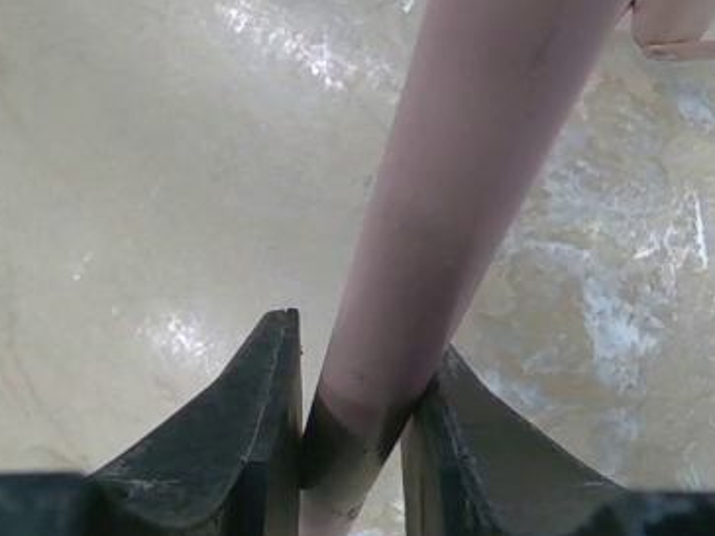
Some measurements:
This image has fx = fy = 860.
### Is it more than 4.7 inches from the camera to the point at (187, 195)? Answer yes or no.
Yes.

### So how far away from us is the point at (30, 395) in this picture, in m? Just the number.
0.299

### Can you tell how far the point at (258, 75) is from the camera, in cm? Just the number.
28.2

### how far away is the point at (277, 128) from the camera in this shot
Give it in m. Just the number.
0.280

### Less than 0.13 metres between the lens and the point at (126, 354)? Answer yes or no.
No.

